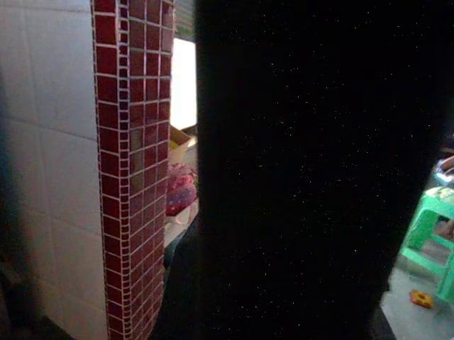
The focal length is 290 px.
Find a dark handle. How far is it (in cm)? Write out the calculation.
Pixel: (313, 171)
Endpoints: (198, 155), (424, 186)
Span in the image = √((424 − 198)² + (186 − 155)²) = 228 px
True span ≈ 4.2 cm
Distance from the camera = focal length × true span / span in the image = 290 × 4.2 / 228 = 5.3 cm
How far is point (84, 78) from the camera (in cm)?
54.4
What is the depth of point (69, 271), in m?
0.76
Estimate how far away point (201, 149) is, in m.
0.05
